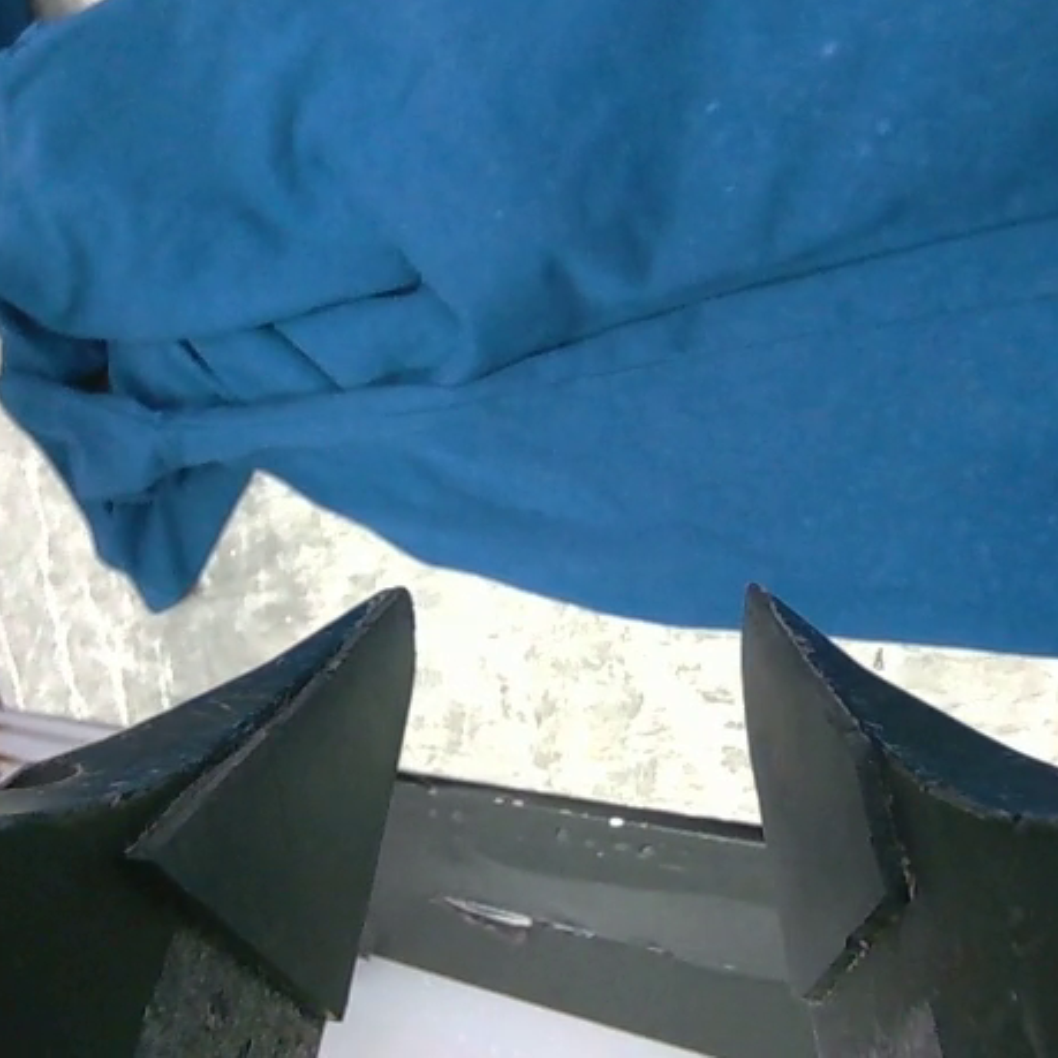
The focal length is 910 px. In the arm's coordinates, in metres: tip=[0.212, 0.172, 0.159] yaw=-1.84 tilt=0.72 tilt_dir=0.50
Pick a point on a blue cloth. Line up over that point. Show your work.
Blue cloth: at (651, 284)
Where the gripper would land: (854, 403)
Gap right in the image ≈ -0.065 m
Gap up in the image ≈ 0.030 m
Image right, in the arm's axes = (cos(yaw), sin(yaw)) = (cos(-1.84), sin(-1.84)) = (-0.266, -0.964)
Image up, in the arm's axes = (-sin(yaw), cos(yaw)) = (0.964, -0.266)
Move = gap right · image right + gap up · image up = -0.065 · (-0.266, -0.964) + 0.030 · (0.964, -0.266) = (0.046, 0.055) m
Target = tip + move = (0.212, 0.172) + (0.046, 0.055) = (0.258, 0.227) m
Length of the move = √(0.046² + 0.055²) = 0.072 m
Already lined up (within 0.02 m)? 0.072 ≥ 0.02, so no
